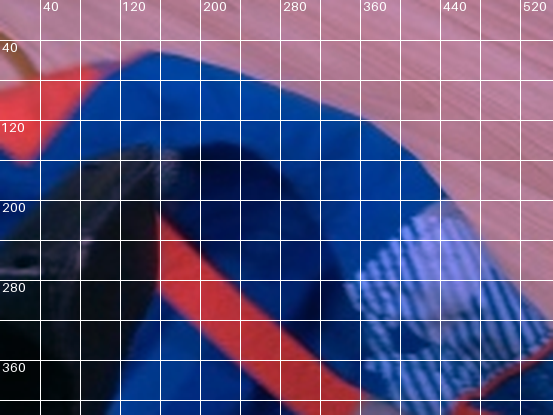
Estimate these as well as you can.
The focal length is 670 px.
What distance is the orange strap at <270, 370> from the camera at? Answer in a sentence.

The depth of the orange strap at <270, 370> is 17.7 centimeters.

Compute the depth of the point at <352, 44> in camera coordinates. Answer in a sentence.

Looking through the camera, the point at <352, 44> is about 27.4 centimeters away.

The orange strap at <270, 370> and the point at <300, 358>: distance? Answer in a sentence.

The point at <300, 358> lies at a distance from the orange strap at <270, 370> of about 0.9 centimeters.

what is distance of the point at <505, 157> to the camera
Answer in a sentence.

Along the camera's viewing axis, the point at <505, 157> is 23.7 centimeters out.

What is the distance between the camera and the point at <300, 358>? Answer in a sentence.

The point at <300, 358> is at a depth of 17.7 centimeters.

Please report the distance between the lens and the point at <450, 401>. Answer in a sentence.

The point at <450, 401> sits 16.7 centimeters from the camera.

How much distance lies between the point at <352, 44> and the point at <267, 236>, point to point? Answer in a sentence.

Between the point at <352, 44> and the point at <267, 236>, the distance is 11.4 centimeters.

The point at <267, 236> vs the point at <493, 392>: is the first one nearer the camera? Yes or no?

no

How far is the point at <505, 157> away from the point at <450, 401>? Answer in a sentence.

The 3D distance between the point at <505, 157> and the point at <450, 401> comes to 10.5 centimeters.

